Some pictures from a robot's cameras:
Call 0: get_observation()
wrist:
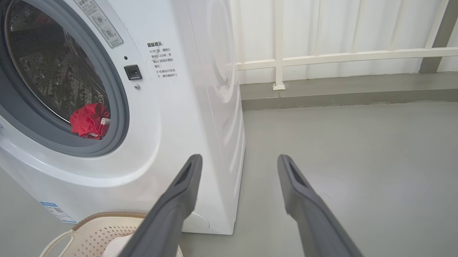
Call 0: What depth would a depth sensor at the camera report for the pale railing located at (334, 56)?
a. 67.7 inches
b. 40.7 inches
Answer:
b
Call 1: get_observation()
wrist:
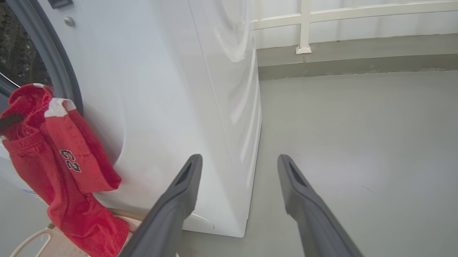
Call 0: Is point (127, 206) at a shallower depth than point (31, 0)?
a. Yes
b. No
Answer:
b
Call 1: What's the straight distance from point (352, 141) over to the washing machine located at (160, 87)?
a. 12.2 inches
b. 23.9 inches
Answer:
b
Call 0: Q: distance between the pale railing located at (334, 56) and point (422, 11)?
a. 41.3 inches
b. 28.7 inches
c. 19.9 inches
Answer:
c
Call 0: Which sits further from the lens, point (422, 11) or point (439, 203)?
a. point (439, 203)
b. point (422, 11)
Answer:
b
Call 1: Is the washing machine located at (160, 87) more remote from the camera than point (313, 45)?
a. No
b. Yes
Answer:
a
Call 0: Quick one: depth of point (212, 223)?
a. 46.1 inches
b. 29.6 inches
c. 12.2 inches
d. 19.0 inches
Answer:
d
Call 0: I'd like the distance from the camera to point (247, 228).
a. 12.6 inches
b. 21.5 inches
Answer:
b
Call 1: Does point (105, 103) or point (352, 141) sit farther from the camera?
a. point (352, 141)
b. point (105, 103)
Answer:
a
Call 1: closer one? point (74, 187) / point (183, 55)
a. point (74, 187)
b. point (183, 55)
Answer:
b
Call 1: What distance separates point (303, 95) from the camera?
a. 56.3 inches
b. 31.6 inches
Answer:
b
